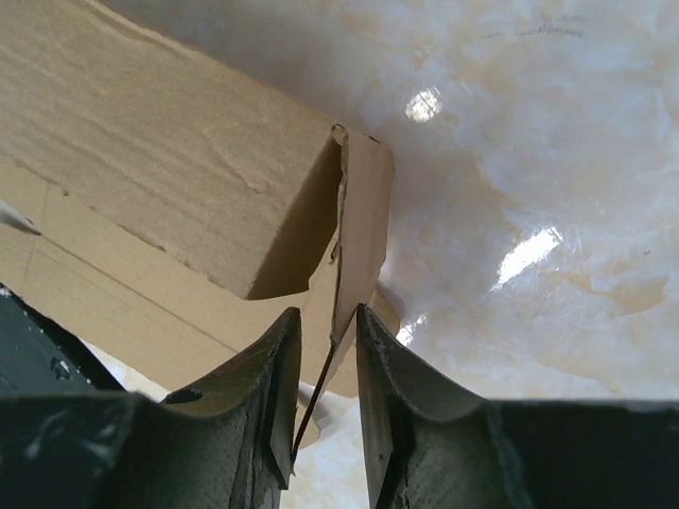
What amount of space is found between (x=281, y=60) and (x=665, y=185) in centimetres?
16.4

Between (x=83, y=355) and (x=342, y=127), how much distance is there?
275 mm

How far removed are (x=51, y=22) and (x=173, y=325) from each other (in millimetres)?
174

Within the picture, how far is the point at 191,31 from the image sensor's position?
0.192 meters

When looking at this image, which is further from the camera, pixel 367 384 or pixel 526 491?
pixel 367 384

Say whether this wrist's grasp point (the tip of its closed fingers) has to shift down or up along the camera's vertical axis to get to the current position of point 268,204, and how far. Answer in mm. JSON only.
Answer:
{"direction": "up", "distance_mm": 33}

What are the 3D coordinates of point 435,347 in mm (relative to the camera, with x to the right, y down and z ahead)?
(47, 44, 205)

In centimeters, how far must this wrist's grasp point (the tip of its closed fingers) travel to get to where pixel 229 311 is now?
10.2

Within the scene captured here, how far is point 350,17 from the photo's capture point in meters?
0.171

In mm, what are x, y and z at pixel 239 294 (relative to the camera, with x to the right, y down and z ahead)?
(-25, 9, 104)

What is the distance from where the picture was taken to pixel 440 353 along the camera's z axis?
20.5 cm

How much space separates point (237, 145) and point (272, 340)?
0.161 feet

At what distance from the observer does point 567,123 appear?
0.160 metres

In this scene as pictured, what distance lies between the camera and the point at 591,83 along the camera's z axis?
0.154m

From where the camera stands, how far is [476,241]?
184 mm

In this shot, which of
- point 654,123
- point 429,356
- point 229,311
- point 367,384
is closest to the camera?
point 367,384

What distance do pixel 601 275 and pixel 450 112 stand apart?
0.093 metres

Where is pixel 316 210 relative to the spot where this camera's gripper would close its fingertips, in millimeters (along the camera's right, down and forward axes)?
(-2, -33, -37)

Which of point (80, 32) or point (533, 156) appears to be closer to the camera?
point (80, 32)

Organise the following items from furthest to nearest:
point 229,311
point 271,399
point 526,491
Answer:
1. point 229,311
2. point 271,399
3. point 526,491

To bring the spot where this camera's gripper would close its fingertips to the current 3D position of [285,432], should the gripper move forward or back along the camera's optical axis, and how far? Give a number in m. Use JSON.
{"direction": "back", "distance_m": 0.047}

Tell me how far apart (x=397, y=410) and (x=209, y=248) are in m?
0.063

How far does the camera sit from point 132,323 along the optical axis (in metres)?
0.257

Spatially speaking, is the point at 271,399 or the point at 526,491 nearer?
the point at 526,491

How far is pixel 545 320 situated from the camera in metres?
0.186

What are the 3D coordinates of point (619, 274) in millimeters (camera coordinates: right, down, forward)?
(116, 7, 171)

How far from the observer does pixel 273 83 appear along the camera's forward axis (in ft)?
0.618
